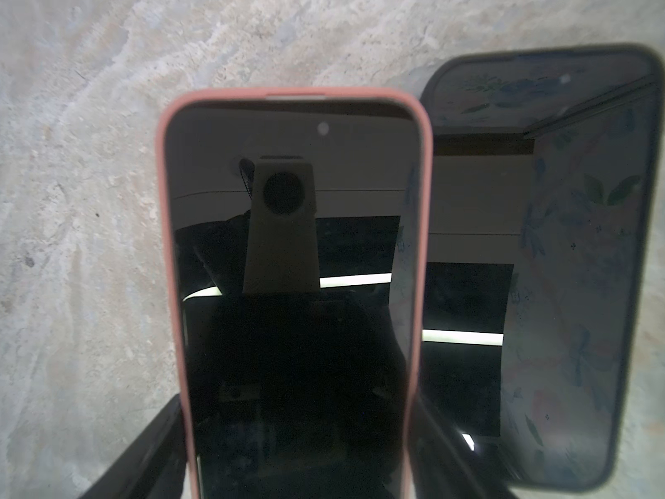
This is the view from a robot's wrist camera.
The spot at pixel (489, 136) has a depth from the camera of 11 centimetres.
A string stretched from the spot at pixel (4, 85) to the spot at pixel (489, 136) would measure 21 centimetres.
The depth of the spot at pixel (25, 159) is 12 centimetres.
